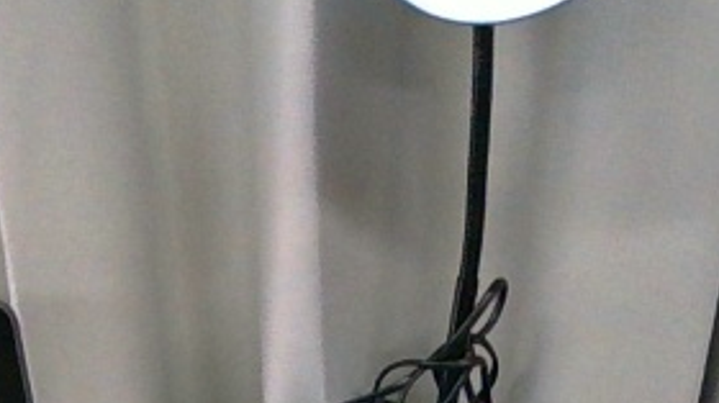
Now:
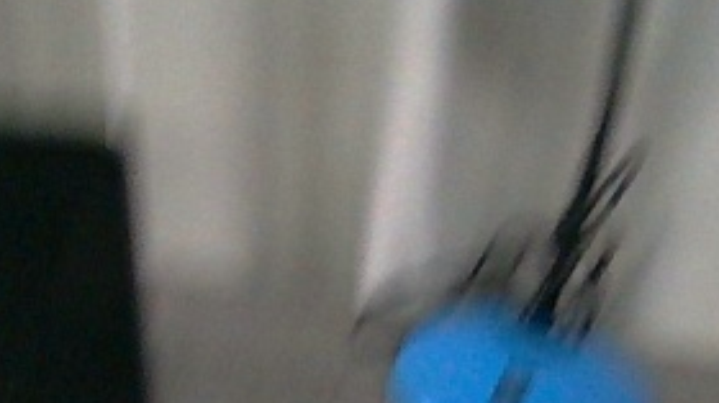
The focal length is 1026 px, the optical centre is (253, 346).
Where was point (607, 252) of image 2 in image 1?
[490, 372]
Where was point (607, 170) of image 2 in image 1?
[479, 298]
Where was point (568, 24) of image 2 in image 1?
[426, 166]
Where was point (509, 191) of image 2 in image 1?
[394, 323]
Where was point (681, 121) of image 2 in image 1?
[541, 245]
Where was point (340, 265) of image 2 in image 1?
out of view
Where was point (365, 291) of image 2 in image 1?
out of view
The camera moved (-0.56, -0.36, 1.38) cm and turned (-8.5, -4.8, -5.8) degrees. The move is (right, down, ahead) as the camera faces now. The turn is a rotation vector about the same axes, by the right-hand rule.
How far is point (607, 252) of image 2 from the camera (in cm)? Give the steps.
Match in image 1: (490, 372)
Lens distortion: small
With the camera's turn undone = (490, 372) rotated by (8.5, 4.8, 5.8) degrees = (588, 247)
Shift in x = 588 - 607 = -19 px
Pixels from centre = 588 - 253 = 335 px
Depth = (focal length * move right - pixels from centre * move ahead) / shift = (1026 * (-0.56) - 335 * 1.38) / (-19) = (-574.56 - 462.3) / (-19) = -1036.86 / (-19) = 54.6 cm
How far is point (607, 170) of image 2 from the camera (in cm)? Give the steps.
Match in image 1: (479, 298)
Lens distortion: small
With the camera's turn undone = (479, 298) rotated by (8.5, 4.8, 5.8) degrees = (587, 169)
Shift in x = 587 - 607 = -20 px
Pixels from centre = 587 - 253 = 334 px
Depth = (focal length * move right - pixels from centre * move ahead) / shift = (1026 * (-0.56) - 334 * 1.38) / (-20) = (-574.56 - 460.92) / (-20) = -1035.48 / (-20) = 51.8 cm
